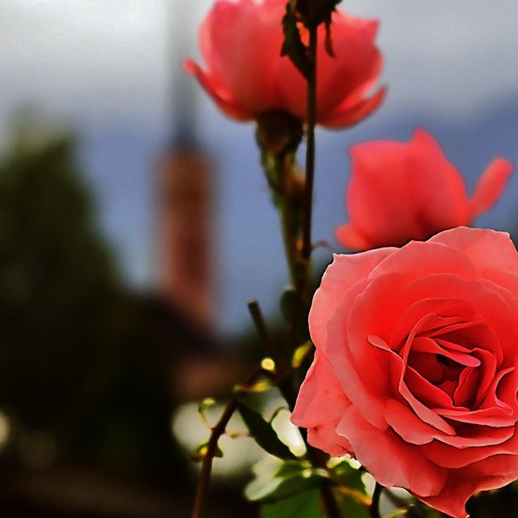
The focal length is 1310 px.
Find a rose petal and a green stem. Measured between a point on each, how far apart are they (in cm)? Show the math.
Rose petal: pixel (391, 451), depth ≈ 47.1 cm
Green stem: pixel (310, 149), depth ≈ 56.8 cm
Gap in the image plane ≈ 12.0 cm
Depth gap = 56.8 - 47.1 = 9.7 cm
Straight-line distance = √(gap in the image plane² + depth gap²) = √(12.0² + 9.7²) = 15.4 cm
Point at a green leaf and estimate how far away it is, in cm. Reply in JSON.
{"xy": [286, 481], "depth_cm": 58.6}
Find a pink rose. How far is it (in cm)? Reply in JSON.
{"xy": [411, 193], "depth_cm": 68.7}
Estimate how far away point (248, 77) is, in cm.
64.4
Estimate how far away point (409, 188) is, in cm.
68.9
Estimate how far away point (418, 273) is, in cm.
48.5
